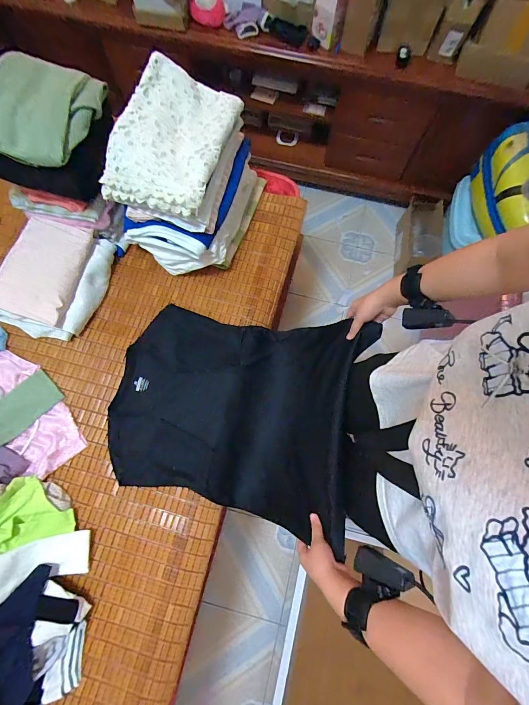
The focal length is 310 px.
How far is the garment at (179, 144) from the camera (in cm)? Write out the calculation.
Opposite edges: (170, 59), (108, 200)
Actual size ~ 32.6 cm
Size in pixels = sqrt((170 - 108)**2 + (200 - 59)**2) = 154 px
Distance from the camera = focal length * actual size / size in pixels = 310 * 32.6 / 154 = 65.6 cm
